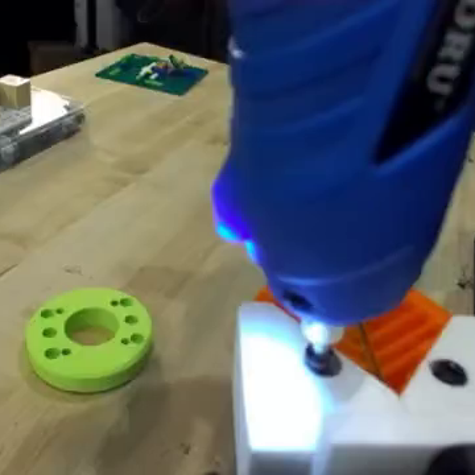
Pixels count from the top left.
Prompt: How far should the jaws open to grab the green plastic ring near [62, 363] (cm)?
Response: 8.5 cm

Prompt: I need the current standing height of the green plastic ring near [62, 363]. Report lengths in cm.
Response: 2.1 cm

